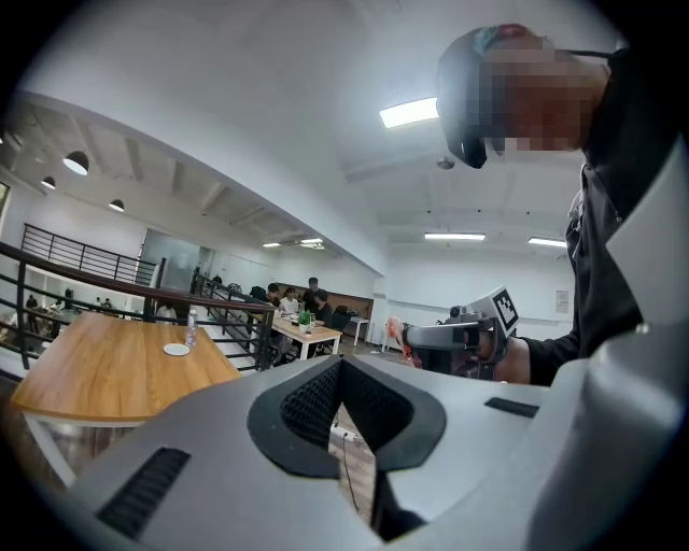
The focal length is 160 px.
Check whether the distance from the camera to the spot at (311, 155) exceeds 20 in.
yes
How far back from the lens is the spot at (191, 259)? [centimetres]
409.5
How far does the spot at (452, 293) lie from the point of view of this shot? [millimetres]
2901
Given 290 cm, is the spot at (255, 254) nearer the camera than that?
no
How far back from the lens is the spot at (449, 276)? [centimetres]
297.5
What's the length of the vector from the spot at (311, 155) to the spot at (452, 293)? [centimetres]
332.2
